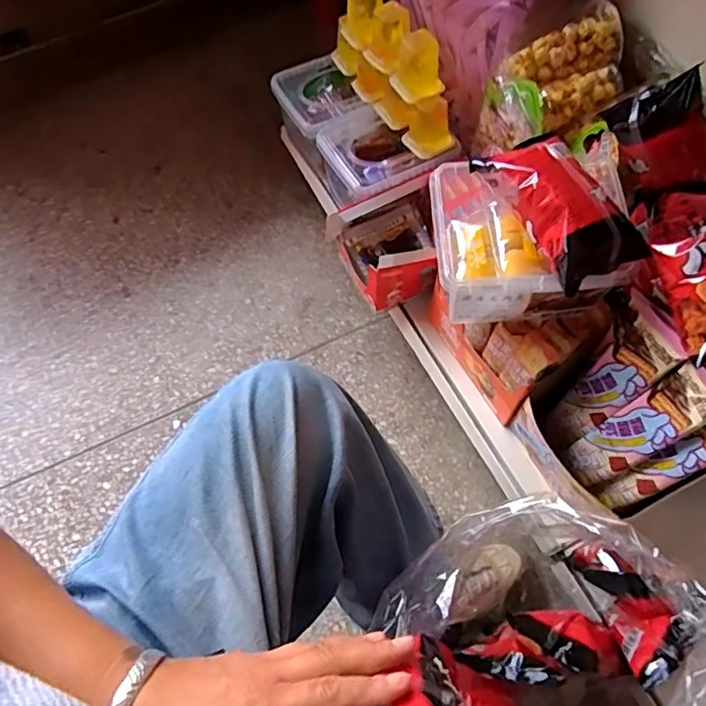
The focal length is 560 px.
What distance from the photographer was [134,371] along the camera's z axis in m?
0.95

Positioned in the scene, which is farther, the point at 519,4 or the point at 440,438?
the point at 440,438

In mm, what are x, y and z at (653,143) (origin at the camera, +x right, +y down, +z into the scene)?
(304, -211, 561)

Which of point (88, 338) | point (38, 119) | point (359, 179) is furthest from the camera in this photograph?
point (38, 119)

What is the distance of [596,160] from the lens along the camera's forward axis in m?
0.62

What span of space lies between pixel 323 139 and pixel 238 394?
541 mm

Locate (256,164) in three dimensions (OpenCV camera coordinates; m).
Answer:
(-0.194, -0.381, 1.142)

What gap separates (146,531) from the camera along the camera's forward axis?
0.46 m

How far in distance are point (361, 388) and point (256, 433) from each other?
0.46 metres

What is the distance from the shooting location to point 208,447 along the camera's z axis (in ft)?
1.59

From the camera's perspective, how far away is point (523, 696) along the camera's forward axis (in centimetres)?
65.5

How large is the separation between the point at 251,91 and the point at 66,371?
2.672 ft

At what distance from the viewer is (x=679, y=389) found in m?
0.55

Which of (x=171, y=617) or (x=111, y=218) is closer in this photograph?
(x=171, y=617)

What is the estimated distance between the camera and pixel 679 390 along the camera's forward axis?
55.1 cm

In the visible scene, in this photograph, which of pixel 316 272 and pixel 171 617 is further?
pixel 316 272

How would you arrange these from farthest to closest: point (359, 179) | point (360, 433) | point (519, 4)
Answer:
point (359, 179)
point (519, 4)
point (360, 433)

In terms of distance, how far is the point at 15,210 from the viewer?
1.16 metres

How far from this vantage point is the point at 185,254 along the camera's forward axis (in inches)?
41.99

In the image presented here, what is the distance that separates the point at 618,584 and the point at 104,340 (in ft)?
2.85

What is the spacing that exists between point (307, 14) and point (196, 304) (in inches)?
32.16

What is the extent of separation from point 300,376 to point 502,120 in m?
0.47

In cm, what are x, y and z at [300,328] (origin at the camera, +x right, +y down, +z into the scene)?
(-9.2, -4.2, 98.8)
